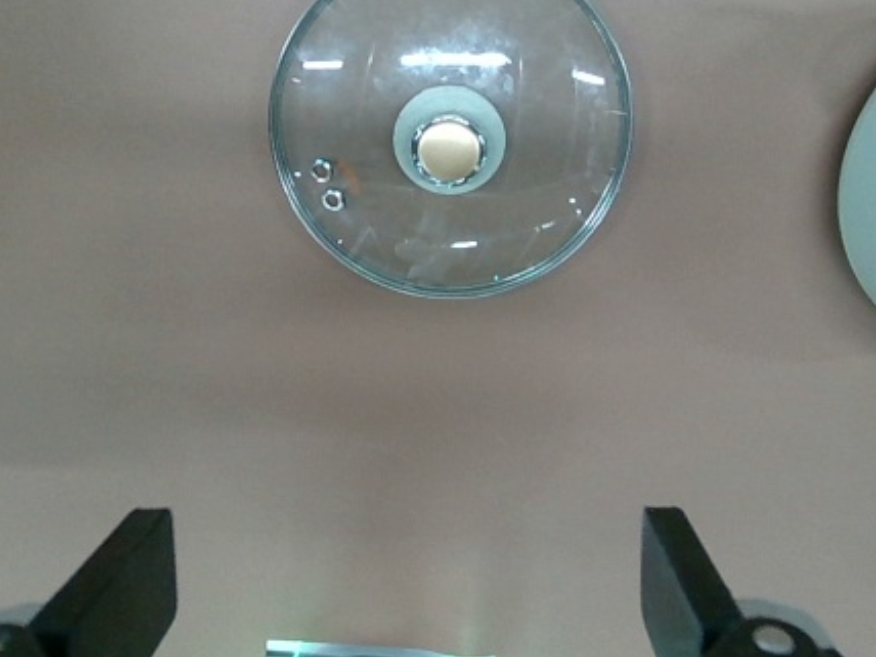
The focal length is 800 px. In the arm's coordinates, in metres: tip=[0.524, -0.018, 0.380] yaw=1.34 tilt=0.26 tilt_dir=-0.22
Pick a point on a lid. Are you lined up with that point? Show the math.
Lid: at (451, 105)
Going straight down, the gripper lands at: (440, 143)
Error right in the image: about 0.007 m
Error up in the image: about 0.018 m
Image right, in the arm's axes = (cos(yaw), sin(yaw)) = (cos(1.34), sin(1.34)) = (0.229, 0.973)
Image up, in the arm's axes = (-sin(yaw), cos(yaw)) = (-0.973, 0.229)
Move = error right * image right + error up * image up = 0.007 * (0.229, 0.973) + 0.018 * (-0.973, 0.229) = (-0.016, 0.011) m
Target = tip + move = (0.524, -0.018) + (-0.016, 0.011) = (0.508, -0.007) m
Length of the move = sqrt((-0.016)^2 + 0.011^2) = 0.019 m
Lined up (within 0.02 m)? 0.019 < 0.02, so yes
